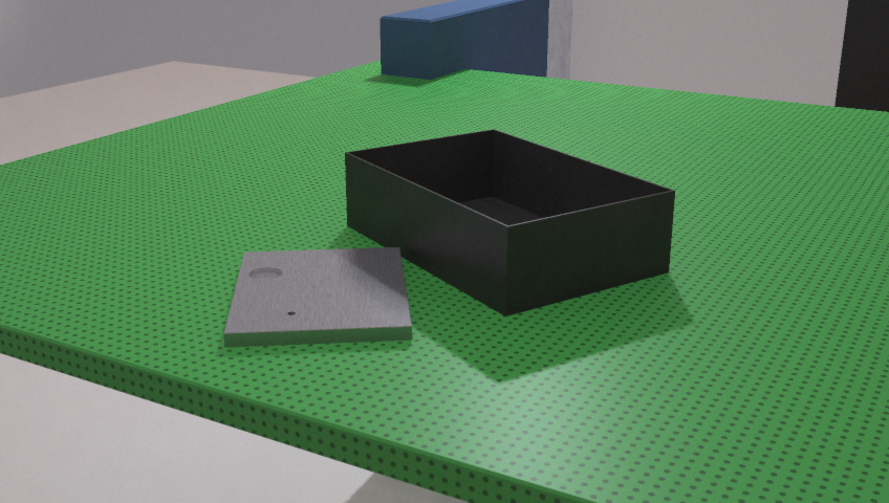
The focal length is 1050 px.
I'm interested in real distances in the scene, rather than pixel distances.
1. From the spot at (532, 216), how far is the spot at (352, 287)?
30.2 centimetres
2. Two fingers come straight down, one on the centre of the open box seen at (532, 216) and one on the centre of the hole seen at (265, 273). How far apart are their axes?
24.9 centimetres
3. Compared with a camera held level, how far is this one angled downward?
20°
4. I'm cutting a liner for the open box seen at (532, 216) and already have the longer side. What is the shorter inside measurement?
19.3 centimetres
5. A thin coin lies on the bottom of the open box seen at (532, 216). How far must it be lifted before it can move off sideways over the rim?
8.2 centimetres
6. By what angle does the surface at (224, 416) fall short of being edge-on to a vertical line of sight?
0°
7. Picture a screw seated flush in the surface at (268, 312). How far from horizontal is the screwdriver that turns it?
90°
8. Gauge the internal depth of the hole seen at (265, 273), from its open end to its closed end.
0.3 centimetres
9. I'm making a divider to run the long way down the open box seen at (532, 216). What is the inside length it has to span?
29.3 centimetres
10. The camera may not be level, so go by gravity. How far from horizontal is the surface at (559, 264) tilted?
90°
